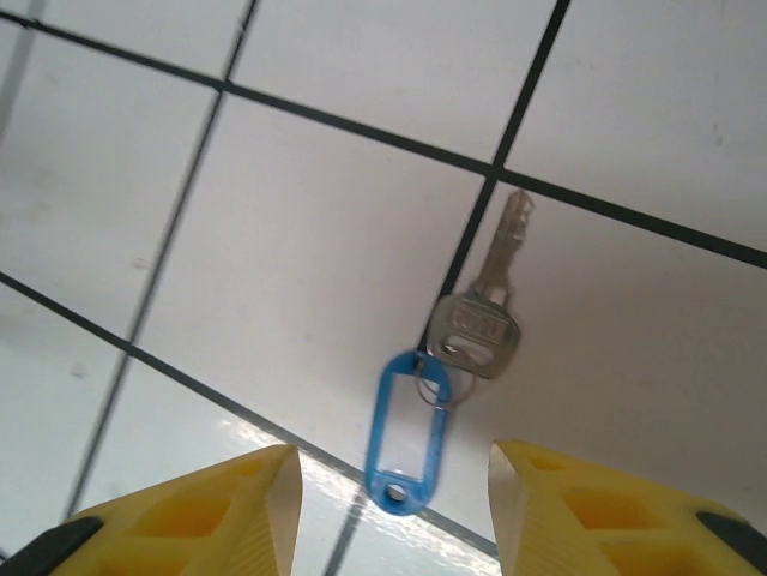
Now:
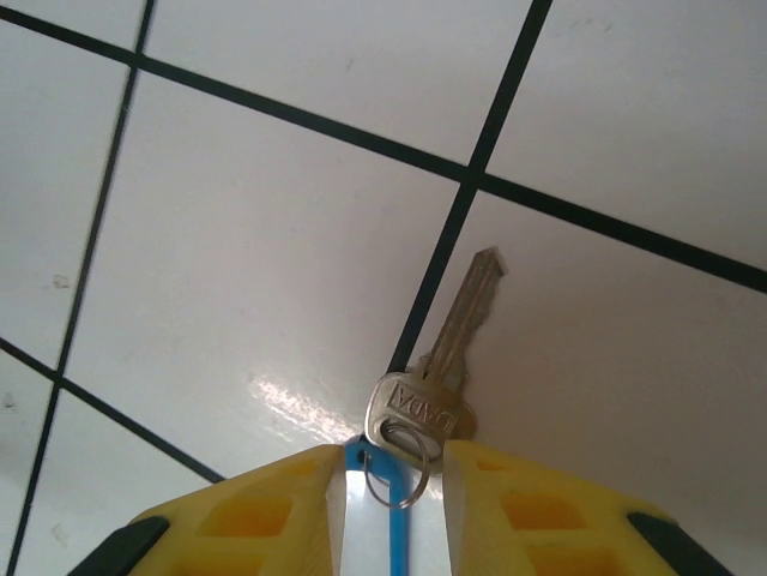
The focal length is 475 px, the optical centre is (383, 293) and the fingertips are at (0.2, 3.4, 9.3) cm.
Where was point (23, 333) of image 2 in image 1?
[101, 308]
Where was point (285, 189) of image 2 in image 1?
[344, 182]
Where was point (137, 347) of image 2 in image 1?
[207, 316]
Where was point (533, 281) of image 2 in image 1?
[556, 256]
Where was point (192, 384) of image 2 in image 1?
[255, 346]
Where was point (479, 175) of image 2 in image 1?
[500, 171]
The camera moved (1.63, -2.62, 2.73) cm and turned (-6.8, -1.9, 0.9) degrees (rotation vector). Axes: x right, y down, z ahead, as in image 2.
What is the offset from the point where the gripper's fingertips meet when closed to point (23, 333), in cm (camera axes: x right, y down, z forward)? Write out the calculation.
In image 1: (101, 308)
Lens distortion: small
Corrected for the turn = (101, 308) rotated by (6.8, 1.9, -0.9) degrees = (121, 256)
Disparity in x = 121 - 23 = 98 px
Pixels from centre = 121 - 383 = -262 px
Depth = (focal length * move right - pixels from centre * move ahead) / disparity = (475 * 1.63 - (-262) * 2.73) / 98 = (774.25 - (-715.26)) / 98 = 1489.51 / 98 = 15.2 cm
Right of the camera ~ -11.7 cm
Down from the camera ~ 1.3 cm
From the fingertips = (right, down, depth) - fingertips = (-11.7, 1.3, 15.2) - (0.2, 3.4, 9.3) = (-11.9, -2.1, 5.9) cm
If I closed now, would that point be between the fingertips? no
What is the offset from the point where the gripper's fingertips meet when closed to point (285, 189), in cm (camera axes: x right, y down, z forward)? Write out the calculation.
In image 1: (344, 182)
Lens distortion: small
Corrected for the turn = (344, 182) rotated by (6.8, 1.9, -0.9) degrees = (356, 121)
Disparity in x = 356 - 285 = 71 px
Pixels from centre = 356 - 383 = -27 px
Depth = (focal length * move right - pixels from centre * move ahead) / disparity = (475 * 1.63 - (-27) * 2.73) / 71 = (774.25 - (-73.71)) / 71 = 847.96 / 71 = 11.9 cm
Right of the camera = (x - centre x) * depth / focal length = (285 - 383) * 11.9 / 475 = -2.5 cm
Down from the camera = (y - centre y) * depth / focal length = (189 - 293) * 11.9 / 475 = -2.6 cm
From the fingertips = (right, down, depth) - fingertips = (-2.5, -2.6, 11.9) - (0.2, 3.4, 9.3) = (-2.7, -6.0, 2.6) cm
If I closed now, would that point be between the fingertips? no
